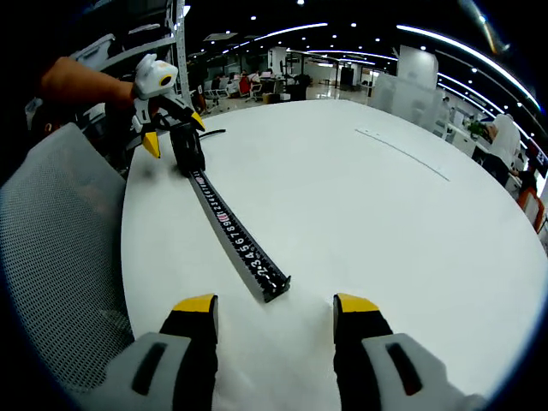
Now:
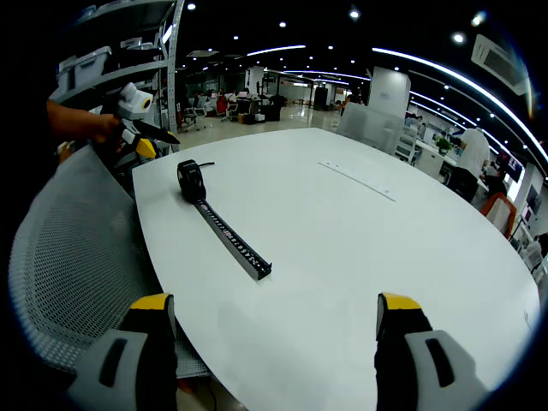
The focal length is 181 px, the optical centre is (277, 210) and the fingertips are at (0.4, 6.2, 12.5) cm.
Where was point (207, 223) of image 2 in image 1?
[200, 203]
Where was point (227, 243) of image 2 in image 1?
[220, 234]
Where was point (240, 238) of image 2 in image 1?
[241, 225]
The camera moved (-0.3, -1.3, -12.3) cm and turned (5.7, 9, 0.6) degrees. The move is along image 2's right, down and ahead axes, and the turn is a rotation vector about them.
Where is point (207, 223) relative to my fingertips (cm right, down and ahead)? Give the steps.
In image 1: (200, 203)
Lens distortion: small
Without the rotation = (200, 203) rotated by (-5.7, -9, -0.6) degrees = (164, 222)
Shift in x = 164 − 207 = -43 px
Pixels from centre = 164 − 277 = -113 px
Depth = (focal length × move right − pixels from centre × move ahead) ÷ shift = (181 × (-0.3) − (-113) × (-12.3)) ÷ (-43) = (-54.3 − 1389.9) ÷ (-43) = -1444.2 ÷ (-43) = 33.6 cm
Right of the camera ≈ -13.6 cm
Down from the camera ≈ 2.4 cm
From the fingertips = (right, down, depth) − fingertips = (-13.6, 2.4, 33.6) − (0.4, 6.2, 12.5) = (-14.0, -3.8, 21.1) cm
Between the fingers? no
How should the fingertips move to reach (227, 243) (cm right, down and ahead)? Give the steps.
In image 1: (220, 234)
Lens distortion: small
Without the rotation = (220, 234) rotated by (-5.7, -9, -0.6) degrees = (186, 256)
Shift in x = 186 − 227 = -41 px
Pixels from centre = 186 − 277 = -91 px
Depth = (focal length × move right − pixels from centre × move ahead) ÷ shift = (181 × (-0.3) − (-91) × (-12.3)) ÷ (-41) = (-54.3 − 1119.3) ÷ (-41) = -1173.6 ÷ (-41) = 28.6 cm
Right of the camera ≈ -8.2 cm
Down from the camera ≈ 5.4 cm
From the fingertips = (right, down, depth) − fingertips = (-8.2, 5.4, 28.6) − (0.4, 6.2, 12.5) = (-8.6, -0.8, 16.1) cm
Between the fingers? no
